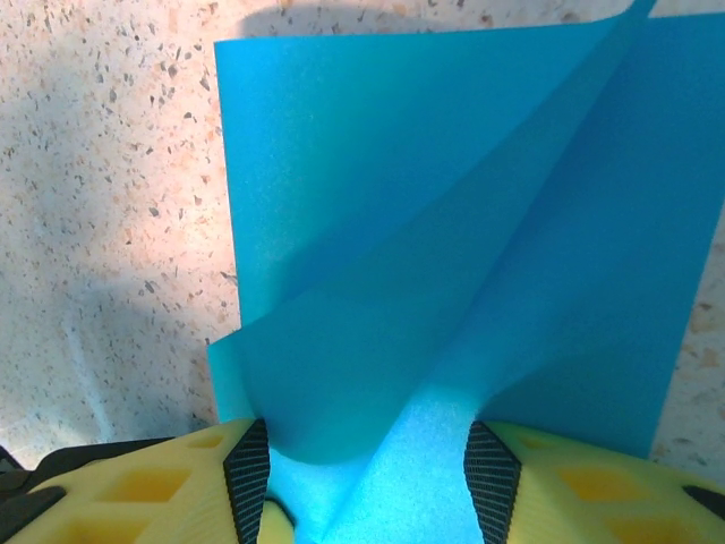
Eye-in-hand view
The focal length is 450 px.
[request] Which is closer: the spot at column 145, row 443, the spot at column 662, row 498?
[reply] spot at column 662, row 498
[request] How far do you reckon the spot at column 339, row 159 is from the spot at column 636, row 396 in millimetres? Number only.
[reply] 67
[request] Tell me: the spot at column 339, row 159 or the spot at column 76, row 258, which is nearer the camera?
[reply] spot at column 339, row 159
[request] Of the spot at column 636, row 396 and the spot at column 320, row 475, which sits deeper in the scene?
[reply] spot at column 320, row 475
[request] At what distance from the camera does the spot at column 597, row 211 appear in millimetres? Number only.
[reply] 66
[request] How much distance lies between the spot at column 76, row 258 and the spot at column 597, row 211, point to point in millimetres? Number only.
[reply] 175
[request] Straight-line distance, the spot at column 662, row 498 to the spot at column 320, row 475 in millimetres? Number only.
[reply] 73
